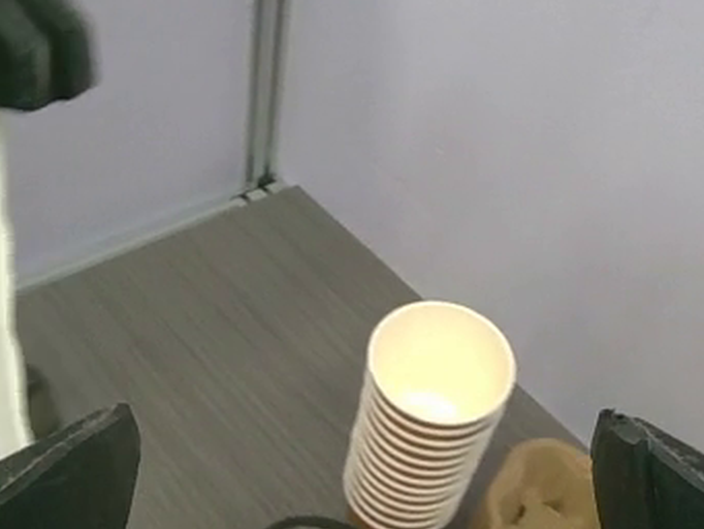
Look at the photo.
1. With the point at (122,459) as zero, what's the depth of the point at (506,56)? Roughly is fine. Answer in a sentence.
Along the optical axis, the point at (506,56) is offset behind the point at (122,459) by 53 centimetres.
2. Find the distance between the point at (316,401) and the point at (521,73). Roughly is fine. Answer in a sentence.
The point at (521,73) lies at a distance from the point at (316,401) of about 34 centimetres.
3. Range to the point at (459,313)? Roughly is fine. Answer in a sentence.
The camera is separated from the point at (459,313) by 50 centimetres.
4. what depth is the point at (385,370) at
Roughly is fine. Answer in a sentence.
The distance between the camera and the point at (385,370) comes out to 47 centimetres.
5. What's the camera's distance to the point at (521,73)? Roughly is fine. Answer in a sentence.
The distance between the lens and the point at (521,73) is 66 centimetres.
